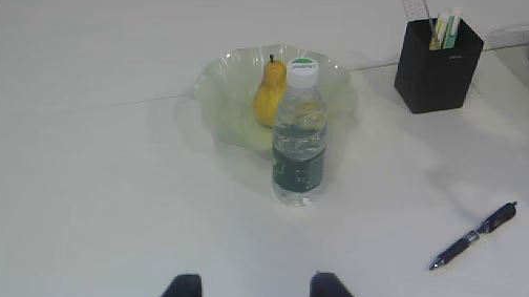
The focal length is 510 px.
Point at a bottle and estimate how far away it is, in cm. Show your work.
Pixel: (299, 129)
Edges: (273, 131), (325, 131)
Apparent size = 325 − 273 = 52 px
True size ≈ 5.6 cm
Distance from the camera = focal length × true size / apparent size = 510 × 5.6 / 52 = 54.9 cm
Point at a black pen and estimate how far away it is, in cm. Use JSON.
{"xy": [504, 213], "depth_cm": 58.0}
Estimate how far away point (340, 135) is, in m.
0.694
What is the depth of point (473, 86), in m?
0.759
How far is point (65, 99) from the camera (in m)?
0.773
